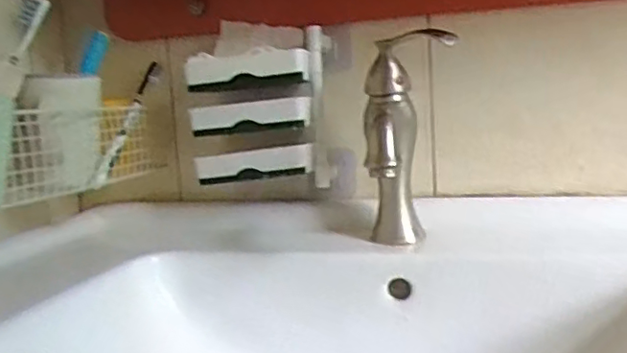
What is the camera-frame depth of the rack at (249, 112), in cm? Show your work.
Edges: (315, 25), (315, 186)
Real size parallel to the image plane ≈ 16.5 cm
Apparent size = 186 - 25 = 161 px
Focal length ≈ 600 px
Distance = focal length × real size / apparent size = 600 × 16.5 / 161 = 61.5 cm
